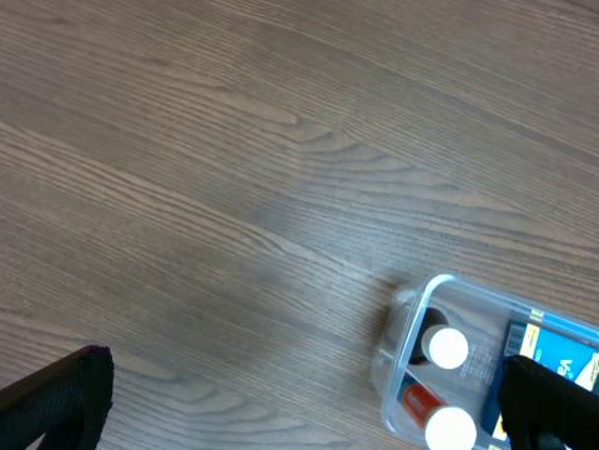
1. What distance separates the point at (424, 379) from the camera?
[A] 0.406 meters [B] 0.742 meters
[A] 0.406 meters
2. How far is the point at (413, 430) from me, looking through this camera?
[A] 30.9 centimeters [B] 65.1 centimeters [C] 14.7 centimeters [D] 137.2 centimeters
[A] 30.9 centimeters
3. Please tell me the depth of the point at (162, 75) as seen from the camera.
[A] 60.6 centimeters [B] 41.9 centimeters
[B] 41.9 centimeters
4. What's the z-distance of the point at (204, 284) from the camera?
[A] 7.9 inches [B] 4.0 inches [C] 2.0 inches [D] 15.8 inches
[D] 15.8 inches
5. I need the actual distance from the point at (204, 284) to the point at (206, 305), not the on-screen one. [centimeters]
2.1 centimeters
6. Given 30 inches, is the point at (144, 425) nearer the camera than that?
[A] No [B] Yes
[B] Yes
